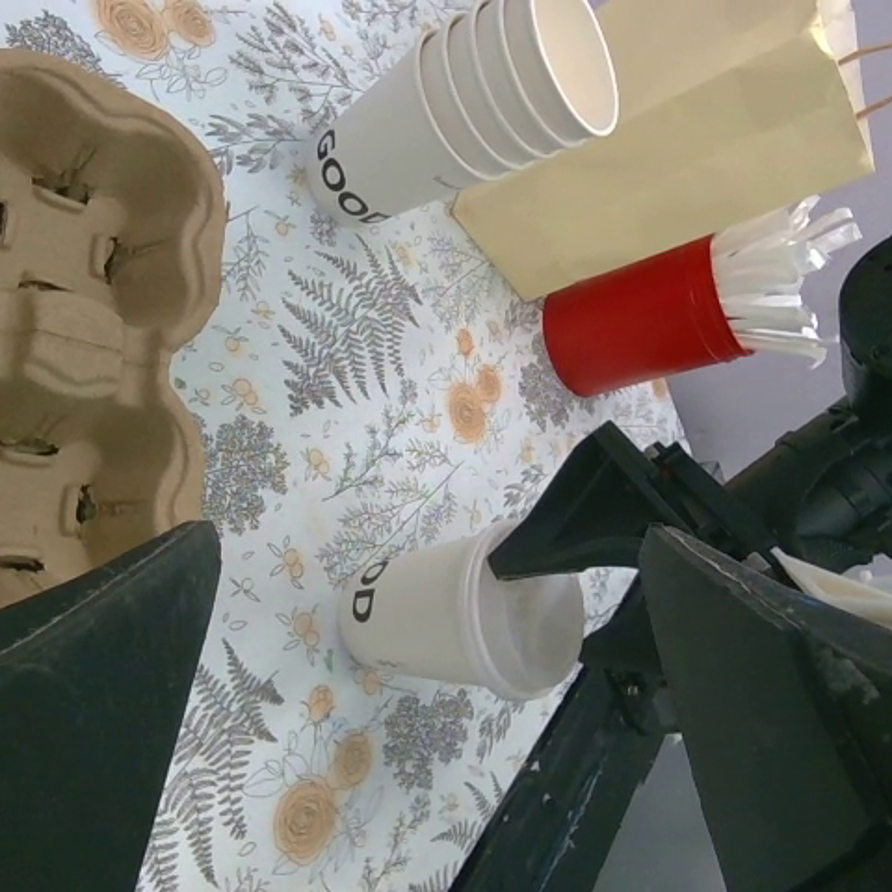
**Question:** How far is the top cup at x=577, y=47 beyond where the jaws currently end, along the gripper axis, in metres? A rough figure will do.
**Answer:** Approximately 0.35 metres.

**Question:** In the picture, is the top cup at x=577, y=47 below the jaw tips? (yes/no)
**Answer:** No.

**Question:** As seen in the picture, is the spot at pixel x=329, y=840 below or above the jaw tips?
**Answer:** Below.

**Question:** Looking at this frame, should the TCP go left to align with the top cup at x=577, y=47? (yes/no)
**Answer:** no

